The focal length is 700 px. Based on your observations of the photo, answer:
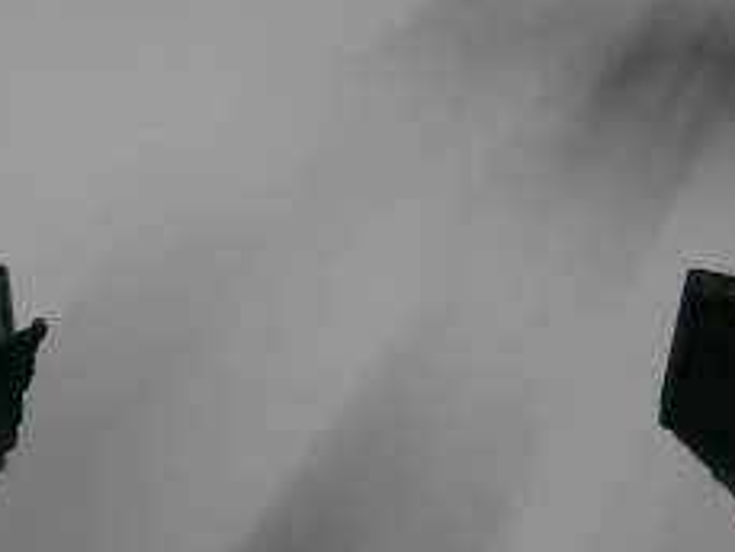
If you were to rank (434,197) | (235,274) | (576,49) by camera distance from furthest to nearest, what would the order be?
(576,49)
(434,197)
(235,274)

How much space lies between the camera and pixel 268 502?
17.2 centimetres

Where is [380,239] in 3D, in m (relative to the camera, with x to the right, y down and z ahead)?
(0.003, -0.012, 0.227)

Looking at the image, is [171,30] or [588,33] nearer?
[171,30]

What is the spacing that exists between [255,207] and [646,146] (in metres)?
0.154

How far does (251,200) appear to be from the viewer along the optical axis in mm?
225

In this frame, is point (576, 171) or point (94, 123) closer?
point (94, 123)

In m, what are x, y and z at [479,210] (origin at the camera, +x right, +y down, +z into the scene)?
(0.037, -0.022, 0.242)

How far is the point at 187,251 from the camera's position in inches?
8.22

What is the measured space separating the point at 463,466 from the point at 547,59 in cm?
18.4

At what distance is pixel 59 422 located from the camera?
0.172 metres

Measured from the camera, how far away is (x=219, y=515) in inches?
6.62

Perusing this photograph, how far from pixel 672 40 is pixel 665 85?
0.110ft

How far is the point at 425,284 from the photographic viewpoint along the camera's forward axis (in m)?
0.220

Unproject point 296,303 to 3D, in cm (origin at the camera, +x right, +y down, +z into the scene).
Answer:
(-2.1, 0.8, 20.7)

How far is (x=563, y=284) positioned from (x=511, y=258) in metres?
0.018

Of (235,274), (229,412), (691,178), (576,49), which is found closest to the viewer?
(229,412)

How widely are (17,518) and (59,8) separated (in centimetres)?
19.9

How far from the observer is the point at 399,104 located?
266 millimetres

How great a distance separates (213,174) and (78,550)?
12.2 centimetres

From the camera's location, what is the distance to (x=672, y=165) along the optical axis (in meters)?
0.273

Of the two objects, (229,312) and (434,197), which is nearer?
(229,312)

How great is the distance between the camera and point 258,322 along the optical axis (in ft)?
0.657
